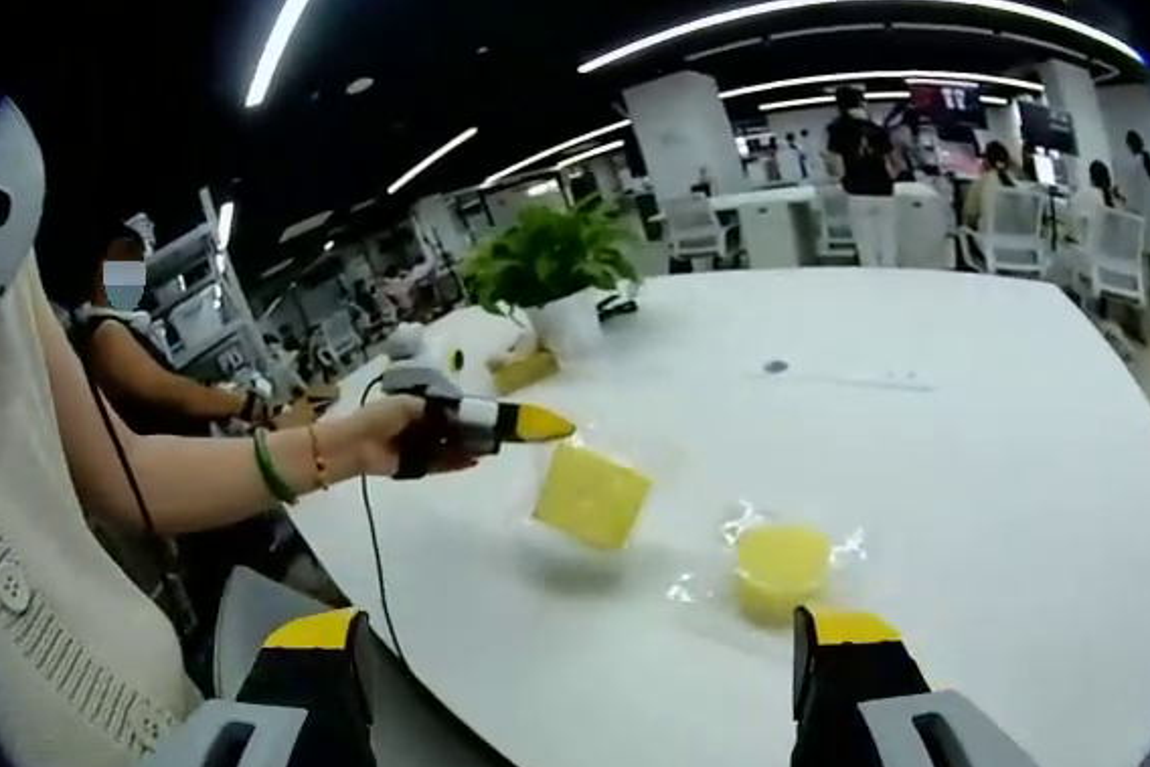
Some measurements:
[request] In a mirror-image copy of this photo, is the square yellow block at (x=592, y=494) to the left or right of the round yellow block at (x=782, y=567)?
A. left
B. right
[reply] B
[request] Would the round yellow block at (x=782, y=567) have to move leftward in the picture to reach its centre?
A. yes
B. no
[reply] A
